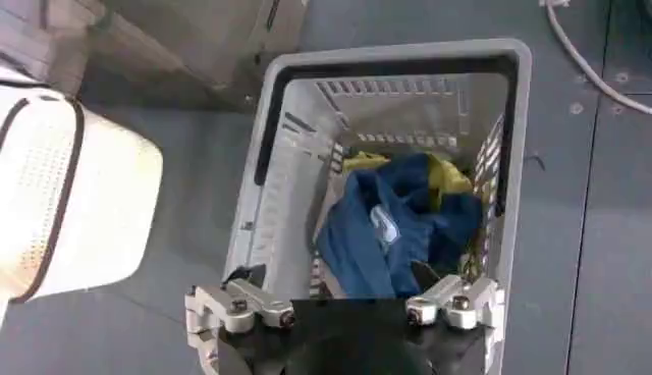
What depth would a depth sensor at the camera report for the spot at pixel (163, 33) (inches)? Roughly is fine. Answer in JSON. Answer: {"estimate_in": 18}
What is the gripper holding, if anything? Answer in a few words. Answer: Nothing that can be seen
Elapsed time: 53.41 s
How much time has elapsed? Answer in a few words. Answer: 53.41 s
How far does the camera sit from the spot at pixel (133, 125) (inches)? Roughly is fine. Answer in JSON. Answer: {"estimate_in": 36}
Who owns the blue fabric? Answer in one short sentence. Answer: The photo can't tell me who owns it.
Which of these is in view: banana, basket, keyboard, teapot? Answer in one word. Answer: Basket
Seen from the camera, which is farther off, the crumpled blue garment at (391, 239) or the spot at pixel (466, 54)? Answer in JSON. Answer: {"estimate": "crumpled blue garment at (391, 239)"}
